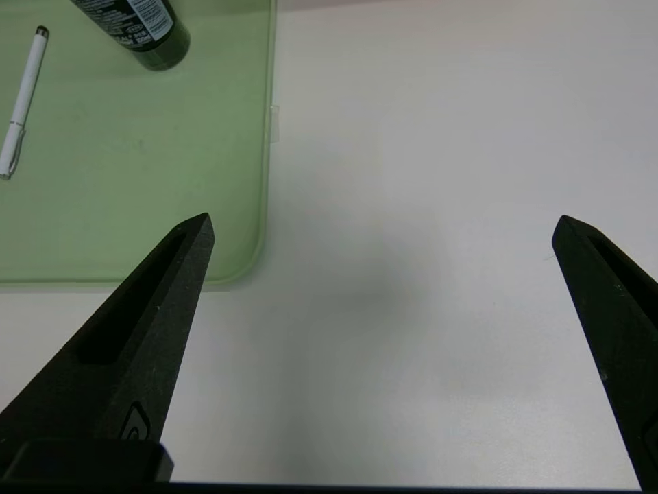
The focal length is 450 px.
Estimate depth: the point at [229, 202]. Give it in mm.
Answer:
333 millimeters
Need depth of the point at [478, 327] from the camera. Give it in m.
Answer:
0.285 meters
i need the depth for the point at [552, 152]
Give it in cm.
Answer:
30.2 centimeters
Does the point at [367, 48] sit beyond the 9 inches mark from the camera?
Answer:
yes
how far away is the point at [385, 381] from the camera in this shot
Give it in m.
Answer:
0.288 meters
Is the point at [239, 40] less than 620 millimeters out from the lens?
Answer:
yes
